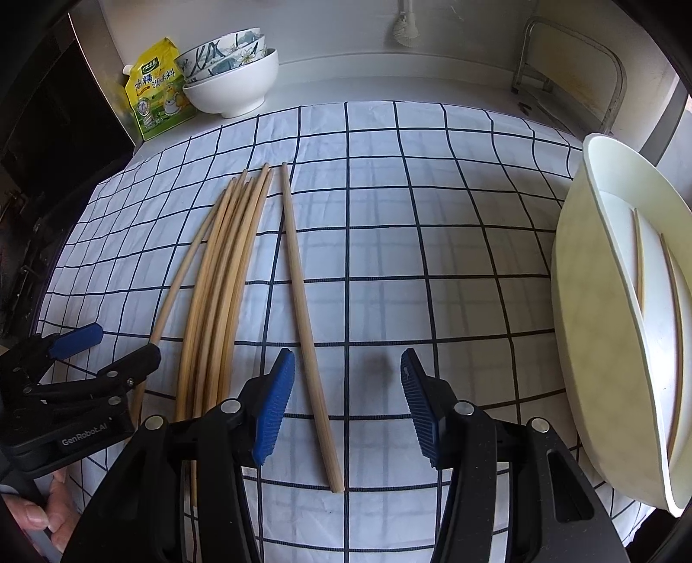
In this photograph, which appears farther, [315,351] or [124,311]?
[124,311]

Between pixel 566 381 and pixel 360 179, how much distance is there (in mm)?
199

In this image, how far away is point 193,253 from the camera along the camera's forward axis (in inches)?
7.02

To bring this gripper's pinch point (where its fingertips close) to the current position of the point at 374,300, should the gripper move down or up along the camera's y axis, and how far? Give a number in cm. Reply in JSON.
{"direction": "up", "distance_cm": 3.3}

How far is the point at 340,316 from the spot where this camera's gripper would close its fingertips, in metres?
0.032

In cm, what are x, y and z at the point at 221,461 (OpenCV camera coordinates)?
(-3.3, 4.3, 5.3)

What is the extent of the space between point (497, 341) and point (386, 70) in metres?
0.410

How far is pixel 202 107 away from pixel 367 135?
0.761 feet

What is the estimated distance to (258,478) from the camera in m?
0.113

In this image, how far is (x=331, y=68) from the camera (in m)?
0.299

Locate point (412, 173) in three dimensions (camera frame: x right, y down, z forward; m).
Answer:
(0.053, -0.098, 0.193)

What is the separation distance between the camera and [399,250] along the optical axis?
163mm

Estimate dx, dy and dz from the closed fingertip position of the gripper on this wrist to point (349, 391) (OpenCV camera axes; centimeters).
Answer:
(0.0, 1.3, 0.1)

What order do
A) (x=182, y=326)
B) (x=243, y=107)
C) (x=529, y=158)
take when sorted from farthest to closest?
(x=243, y=107), (x=529, y=158), (x=182, y=326)

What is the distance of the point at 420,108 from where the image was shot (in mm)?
200

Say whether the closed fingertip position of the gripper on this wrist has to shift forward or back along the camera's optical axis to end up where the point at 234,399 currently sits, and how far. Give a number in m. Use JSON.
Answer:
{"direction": "back", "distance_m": 0.049}

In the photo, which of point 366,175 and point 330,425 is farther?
point 366,175

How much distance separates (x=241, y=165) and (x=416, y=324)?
21.3cm

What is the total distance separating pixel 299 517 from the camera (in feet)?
0.334

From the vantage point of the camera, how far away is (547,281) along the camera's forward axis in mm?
144

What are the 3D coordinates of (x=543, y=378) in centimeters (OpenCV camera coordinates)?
(11.5, 4.8, 11.9)

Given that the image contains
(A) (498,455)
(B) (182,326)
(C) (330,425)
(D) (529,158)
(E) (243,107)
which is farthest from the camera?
(E) (243,107)

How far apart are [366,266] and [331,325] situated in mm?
42

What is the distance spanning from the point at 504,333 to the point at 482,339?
1.6cm

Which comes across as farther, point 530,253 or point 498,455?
point 530,253

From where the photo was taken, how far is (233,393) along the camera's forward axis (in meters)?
0.134

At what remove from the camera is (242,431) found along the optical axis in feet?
0.234
